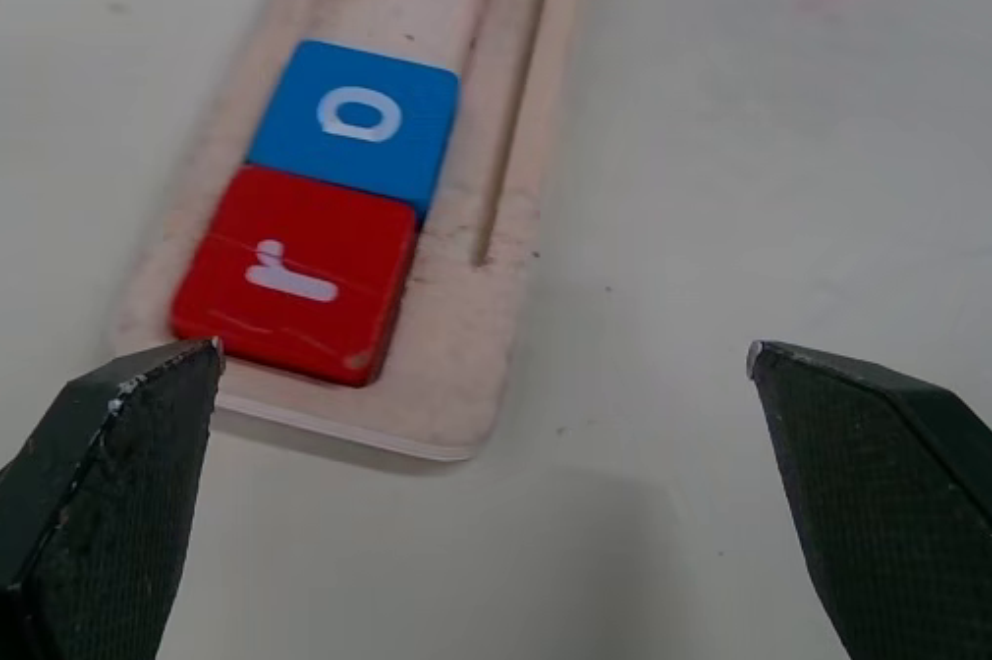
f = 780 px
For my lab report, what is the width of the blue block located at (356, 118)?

34 mm

